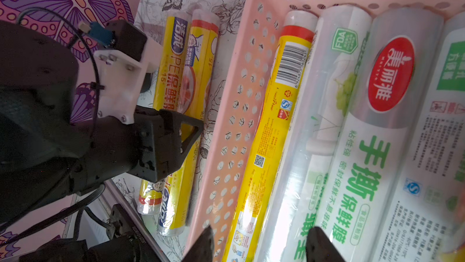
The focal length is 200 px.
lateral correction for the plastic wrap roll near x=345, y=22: right
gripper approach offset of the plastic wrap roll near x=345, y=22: 5 inches
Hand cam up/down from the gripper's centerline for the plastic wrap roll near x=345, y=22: up
